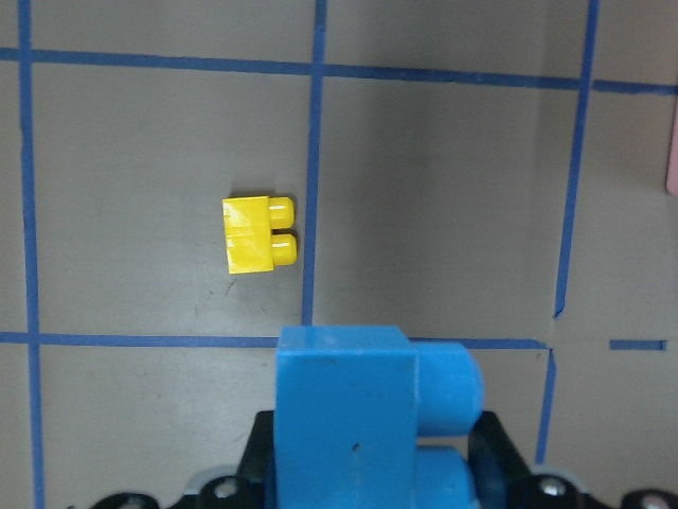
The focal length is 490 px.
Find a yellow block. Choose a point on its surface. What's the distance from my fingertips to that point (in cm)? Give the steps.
Where the fingertips would meet: at (379, 432), depth ≈ 16.0 cm
Yellow block: at (255, 249), depth ≈ 41.9 cm
Ahead = object depth − fingertip depth = 41.9 − 16.0 = 25.9 cm
Right of the fingertips ≈ -8.7 cm
Down from the fingertips ≈ -6.2 cm
Distance = √(ahead² + right² + down²) = √(25.9² + (-8.7)² + (-6.2)²) = 28.0 cm
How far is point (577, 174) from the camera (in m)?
0.45
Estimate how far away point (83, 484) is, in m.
0.46
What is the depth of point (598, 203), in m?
0.46
